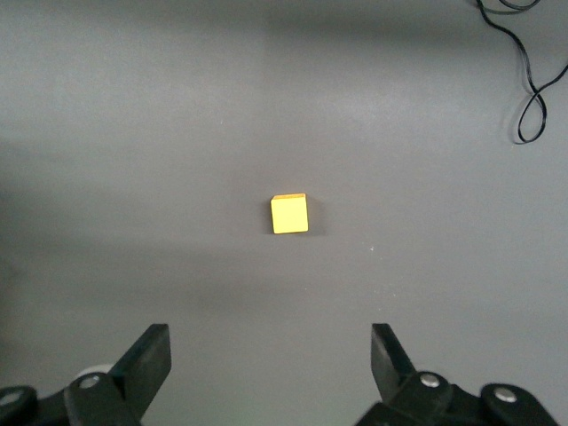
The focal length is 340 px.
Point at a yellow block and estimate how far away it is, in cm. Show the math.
Location: (288, 208)
Opposite edges: (288, 194), (291, 232)
Apparent size = sqrt((291 - 288)^2 + (232 - 194)^2) = 38 px
Actual size ≈ 5.6 cm
Depth = focal length * actual size / apparent size = 340 * 5.6 / 38 = 50.1 cm
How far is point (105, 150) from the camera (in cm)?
54.6
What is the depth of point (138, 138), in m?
0.540
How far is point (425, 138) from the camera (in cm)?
52.2
